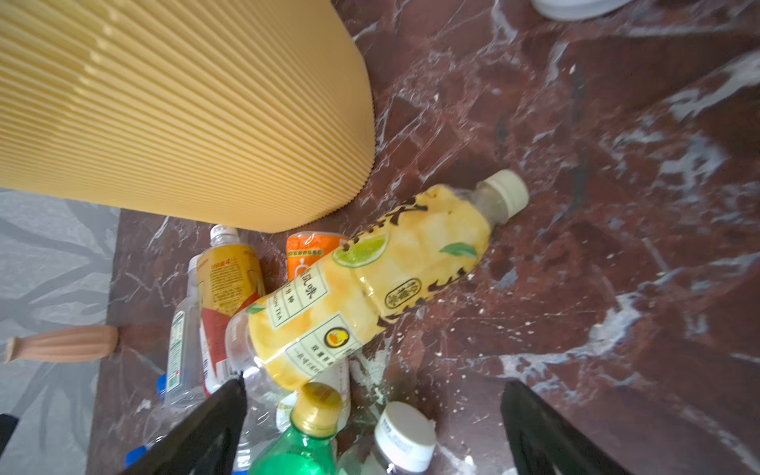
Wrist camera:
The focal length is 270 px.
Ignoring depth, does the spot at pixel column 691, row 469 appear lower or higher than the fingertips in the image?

lower

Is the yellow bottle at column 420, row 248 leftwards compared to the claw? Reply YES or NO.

NO

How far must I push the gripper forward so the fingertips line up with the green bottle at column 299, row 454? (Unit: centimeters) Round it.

3

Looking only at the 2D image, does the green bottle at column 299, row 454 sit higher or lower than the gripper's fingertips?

lower

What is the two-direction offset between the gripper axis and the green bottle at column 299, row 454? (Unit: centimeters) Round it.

left 4 and down 10

